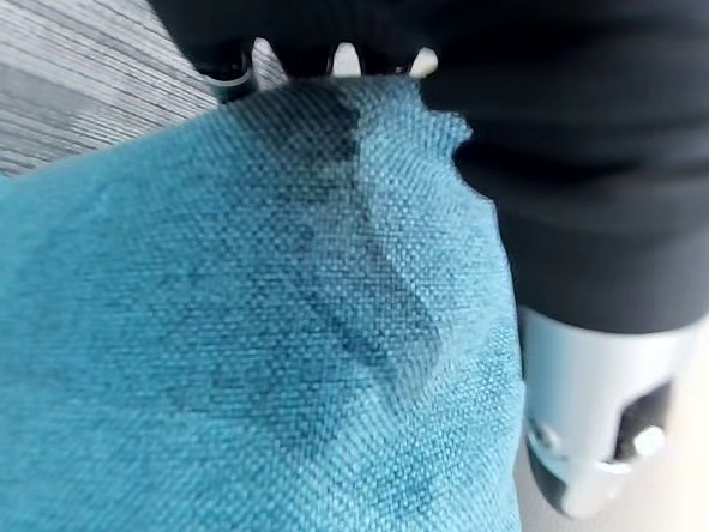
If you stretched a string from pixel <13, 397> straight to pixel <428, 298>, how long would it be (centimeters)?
10.7 cm

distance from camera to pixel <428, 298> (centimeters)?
8.5 cm

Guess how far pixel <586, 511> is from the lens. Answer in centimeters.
8.0 cm

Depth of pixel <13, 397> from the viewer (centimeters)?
9.4 cm

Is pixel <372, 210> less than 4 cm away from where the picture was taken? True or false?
False

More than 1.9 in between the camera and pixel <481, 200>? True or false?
True

